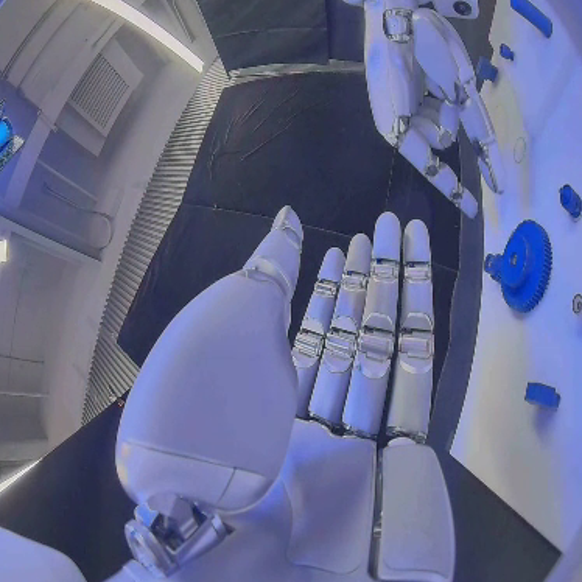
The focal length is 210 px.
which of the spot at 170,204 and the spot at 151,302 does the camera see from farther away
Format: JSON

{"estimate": "spot at 170,204"}

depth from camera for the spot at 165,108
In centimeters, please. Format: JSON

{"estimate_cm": 126.1}

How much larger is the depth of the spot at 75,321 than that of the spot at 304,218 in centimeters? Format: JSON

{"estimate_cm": 24.1}

